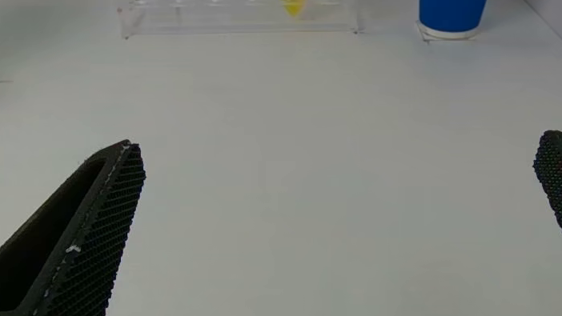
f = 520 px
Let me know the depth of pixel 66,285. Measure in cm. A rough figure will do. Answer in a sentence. It's roughly 8 cm from the lens.
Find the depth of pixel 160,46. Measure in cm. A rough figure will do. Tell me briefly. Looks like 51 cm.
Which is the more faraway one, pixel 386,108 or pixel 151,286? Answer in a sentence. My answer is pixel 386,108.
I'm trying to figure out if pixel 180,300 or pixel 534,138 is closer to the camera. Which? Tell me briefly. Pixel 180,300.
